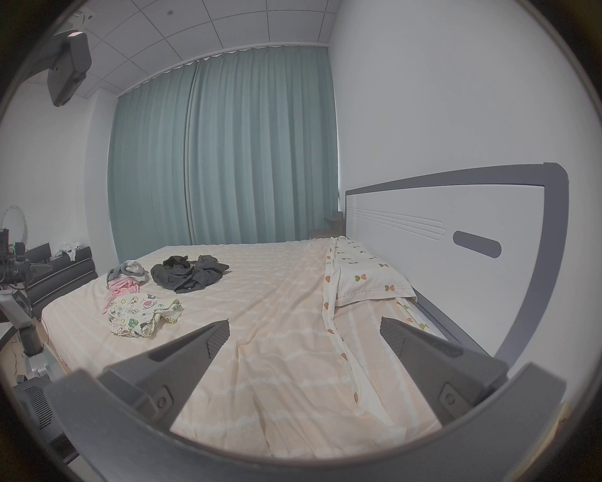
What's the z-distance of pixel (383, 191) from the camera in m?
0.79
Compute the depth of pixel (246, 129) in camera coordinates. Answer in m.
1.49
distance from pixel (444, 220) to pixel (169, 264) in m?
1.32
Along the viewing direction, how far away is pixel (245, 250) in m?
1.31
Judging by depth only, is pixel (444, 220) nearer to the viewer than pixel (270, 185)? Write 1 for yes and 0 for no.
1
Say the depth of pixel (169, 264). Answer in m.
0.81
